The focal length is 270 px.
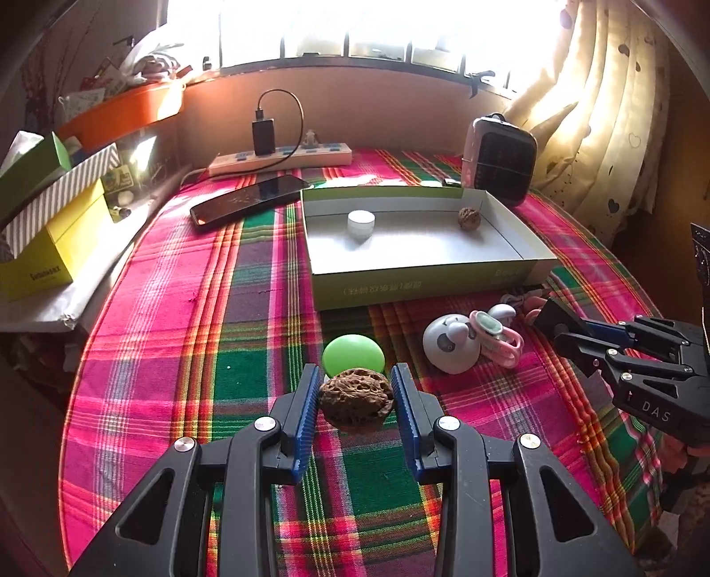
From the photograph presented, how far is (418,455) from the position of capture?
0.070 metres

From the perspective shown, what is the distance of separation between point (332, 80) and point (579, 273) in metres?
0.580

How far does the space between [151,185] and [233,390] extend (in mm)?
484

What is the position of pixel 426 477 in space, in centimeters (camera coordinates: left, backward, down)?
(-2.0, -6.5, 5.0)

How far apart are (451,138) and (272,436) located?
706 millimetres

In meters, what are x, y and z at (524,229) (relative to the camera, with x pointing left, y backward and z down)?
(-0.191, -0.258, -0.082)

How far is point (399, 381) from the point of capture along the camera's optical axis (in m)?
0.103

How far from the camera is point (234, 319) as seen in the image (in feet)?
0.636

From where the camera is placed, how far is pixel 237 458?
61 millimetres

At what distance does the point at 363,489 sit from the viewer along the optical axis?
120 millimetres

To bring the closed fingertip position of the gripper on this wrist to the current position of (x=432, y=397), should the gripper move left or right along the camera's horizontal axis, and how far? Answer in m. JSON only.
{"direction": "right", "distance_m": 0.028}

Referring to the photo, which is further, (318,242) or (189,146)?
(189,146)

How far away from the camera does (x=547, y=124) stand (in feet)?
1.371

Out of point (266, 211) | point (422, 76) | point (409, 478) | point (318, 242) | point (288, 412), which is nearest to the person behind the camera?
point (288, 412)

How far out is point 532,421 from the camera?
0.473ft

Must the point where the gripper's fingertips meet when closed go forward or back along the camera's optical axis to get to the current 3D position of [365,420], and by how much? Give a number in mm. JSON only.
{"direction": "back", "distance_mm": 33}

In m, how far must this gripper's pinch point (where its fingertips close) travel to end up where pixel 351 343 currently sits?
0.023

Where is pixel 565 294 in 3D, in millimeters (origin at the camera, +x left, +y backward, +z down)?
(-232, -236, -8)

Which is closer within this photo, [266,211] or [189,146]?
[266,211]

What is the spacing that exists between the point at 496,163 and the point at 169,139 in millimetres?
619

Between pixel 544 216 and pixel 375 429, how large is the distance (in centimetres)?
47.6

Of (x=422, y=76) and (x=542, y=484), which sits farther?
(x=422, y=76)

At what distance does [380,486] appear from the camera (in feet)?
0.399

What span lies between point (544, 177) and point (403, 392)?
761 millimetres

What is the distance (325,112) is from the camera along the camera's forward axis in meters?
0.492

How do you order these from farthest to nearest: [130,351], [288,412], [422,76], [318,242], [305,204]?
[422,76] → [305,204] → [318,242] → [130,351] → [288,412]

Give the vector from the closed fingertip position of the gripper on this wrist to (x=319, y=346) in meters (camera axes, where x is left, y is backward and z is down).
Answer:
(0.024, -0.052, -0.005)
